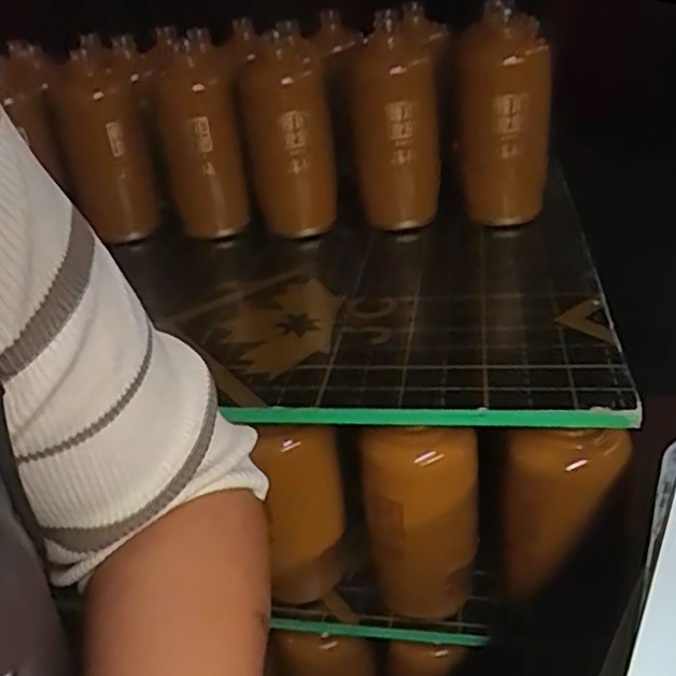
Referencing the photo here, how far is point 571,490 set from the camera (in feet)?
1.517

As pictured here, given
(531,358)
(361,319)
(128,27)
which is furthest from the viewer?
(128,27)

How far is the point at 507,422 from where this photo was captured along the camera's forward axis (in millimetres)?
437

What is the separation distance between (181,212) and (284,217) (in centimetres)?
12.5

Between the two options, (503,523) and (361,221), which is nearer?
(503,523)

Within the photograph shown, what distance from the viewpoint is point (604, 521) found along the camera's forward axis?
1.518ft

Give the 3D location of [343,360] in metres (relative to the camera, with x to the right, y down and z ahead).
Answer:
(0.004, 0.016, 0.514)

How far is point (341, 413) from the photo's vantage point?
1.473 ft

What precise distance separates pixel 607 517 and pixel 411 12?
0.748 metres

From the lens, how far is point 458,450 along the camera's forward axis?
487mm

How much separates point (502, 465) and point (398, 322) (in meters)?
0.133

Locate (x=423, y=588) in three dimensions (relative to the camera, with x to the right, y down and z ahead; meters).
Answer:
(0.062, 0.181, 0.513)

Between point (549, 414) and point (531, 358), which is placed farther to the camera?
point (531, 358)

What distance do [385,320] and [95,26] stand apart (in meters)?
0.595

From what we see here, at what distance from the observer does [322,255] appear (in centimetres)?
71.2

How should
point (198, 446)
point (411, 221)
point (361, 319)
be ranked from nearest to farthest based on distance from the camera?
point (198, 446) < point (361, 319) < point (411, 221)

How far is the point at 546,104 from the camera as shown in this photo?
677mm

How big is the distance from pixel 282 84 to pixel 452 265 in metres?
0.246

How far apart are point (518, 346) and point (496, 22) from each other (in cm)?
43.0

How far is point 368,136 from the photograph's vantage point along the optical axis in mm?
778

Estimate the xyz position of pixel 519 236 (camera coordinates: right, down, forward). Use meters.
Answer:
(0.179, -0.101, 0.702)

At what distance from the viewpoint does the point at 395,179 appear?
0.751 meters

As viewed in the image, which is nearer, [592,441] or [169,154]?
[592,441]
